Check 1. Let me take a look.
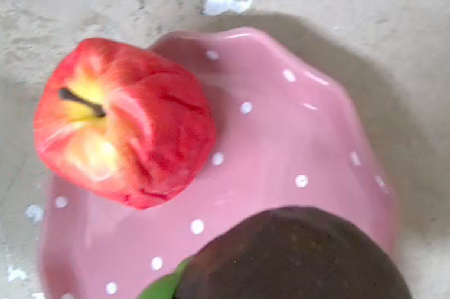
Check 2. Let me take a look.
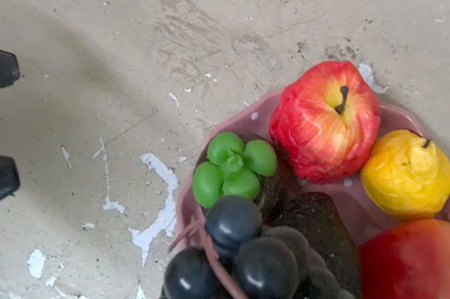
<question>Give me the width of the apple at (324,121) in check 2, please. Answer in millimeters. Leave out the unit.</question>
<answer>63</answer>
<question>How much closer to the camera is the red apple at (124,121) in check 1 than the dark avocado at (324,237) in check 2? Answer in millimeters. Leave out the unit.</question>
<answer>67</answer>
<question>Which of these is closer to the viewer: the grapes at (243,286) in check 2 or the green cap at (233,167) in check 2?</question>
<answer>grapes</answer>
